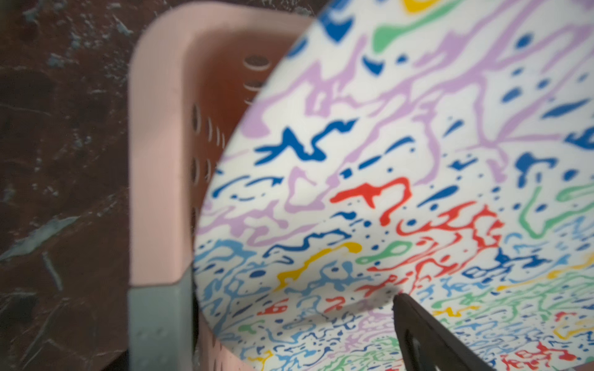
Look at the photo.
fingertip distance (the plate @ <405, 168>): 2.9 inches
